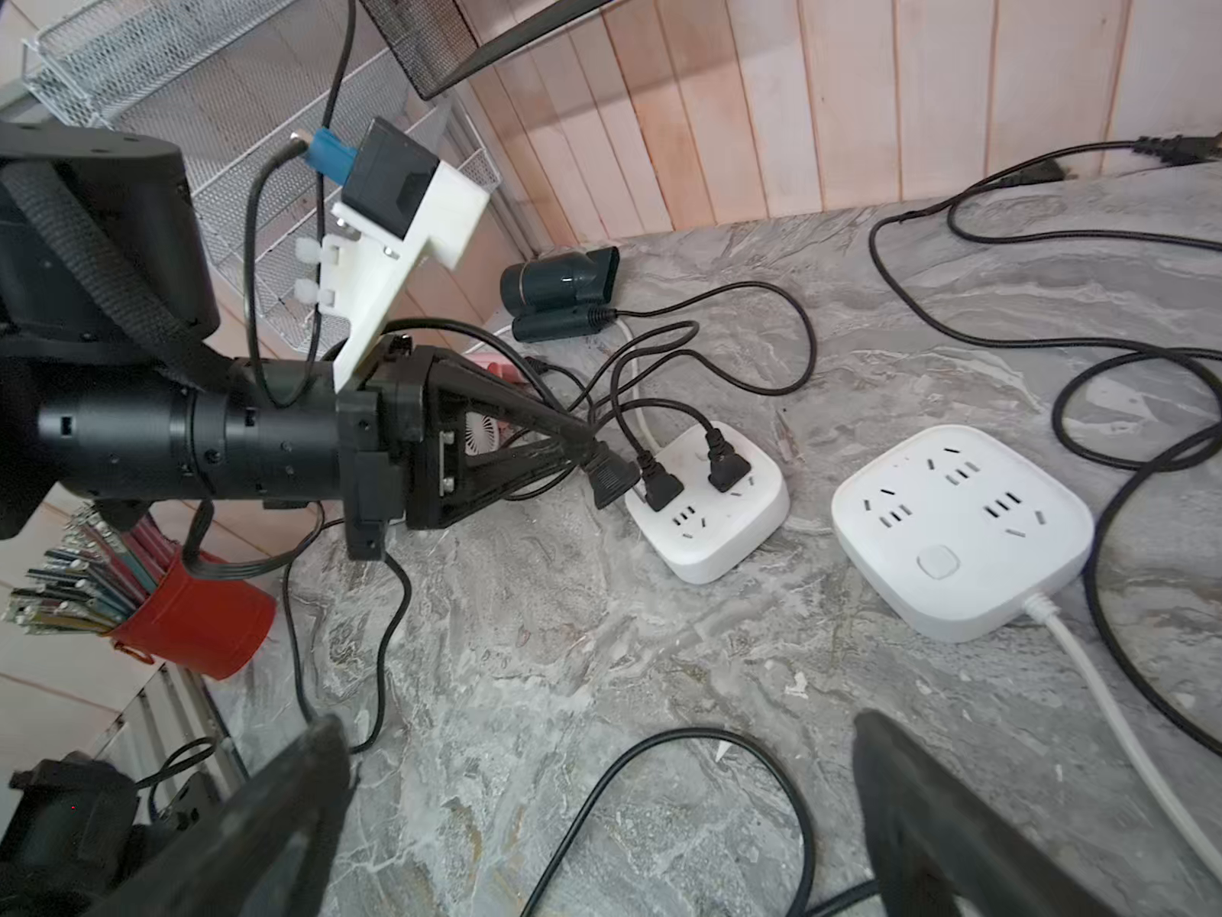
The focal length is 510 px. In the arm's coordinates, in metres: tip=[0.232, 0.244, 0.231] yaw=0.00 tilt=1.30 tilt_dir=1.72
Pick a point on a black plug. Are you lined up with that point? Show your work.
Black plug: pixel (728, 466)
Going straight down, the gripper lands at: (828, 905)
Error right in the image ≈ 0.003 m
Error up in the image ≈ 0.214 m
Image right, in the arm's axes = (cos(yaw), sin(yaw)) = (cos(0.00), sin(0.00)) = (1.000, 0.000)
Image up, in the arm's axes = (-sin(yaw), cos(yaw)) = (0.000, 1.000)
Move = error right * image right + error up * image up = 0.003 * (1.000, 0.000) + 0.214 * (0.000, 1.000) = (0.003, 0.214) m
Goal = tip + move = (0.232, 0.244) + (0.003, 0.214) = (0.235, 0.458) m
Distance to move = sqrt(0.003^2 + 0.214^2) = 0.214 m
Lined up (within 0.02 m)? 0.214 >= 0.02, so no
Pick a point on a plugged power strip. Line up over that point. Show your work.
Plugged power strip: pixel (712, 526)
Going straight down, the gripper lands at: (828, 905)
Error right in the image ≈ -0.017 m
Error up in the image ≈ 0.181 m
Image right, in the arm's axes = (cos(yaw), sin(yaw)) = (cos(0.00), sin(0.00)) = (1.000, 0.000)
Image up, in the arm's axes = (-sin(yaw), cos(yaw)) = (0.000, 1.000)
Move = error right * image right + error up * image up = -0.017 * (1.000, 0.000) + 0.181 * (0.000, 1.000) = (-0.017, 0.181) m
Goal = tip + move = (0.232, 0.244) + (-0.017, 0.181) = (0.215, 0.425) m
Distance to move = sqrt((-0.017)^2 + 0.181^2) = 0.182 m
Lined up before moving (within 0.02 m)? 0.182 >= 0.02, so no
